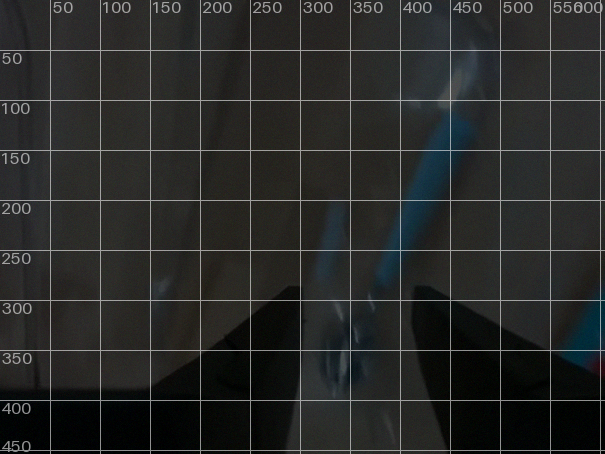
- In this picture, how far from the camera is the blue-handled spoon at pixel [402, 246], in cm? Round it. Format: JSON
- {"result_cm": 21}
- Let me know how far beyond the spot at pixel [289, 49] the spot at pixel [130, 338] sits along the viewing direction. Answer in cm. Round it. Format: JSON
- {"result_cm": 6}
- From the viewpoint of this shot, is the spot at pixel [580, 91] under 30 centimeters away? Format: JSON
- {"result": true}
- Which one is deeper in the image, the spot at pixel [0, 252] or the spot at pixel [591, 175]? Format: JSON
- {"result": "spot at pixel [0, 252]"}
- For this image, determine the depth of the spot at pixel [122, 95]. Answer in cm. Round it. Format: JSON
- {"result_cm": 20}
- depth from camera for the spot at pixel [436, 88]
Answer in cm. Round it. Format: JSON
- {"result_cm": 19}
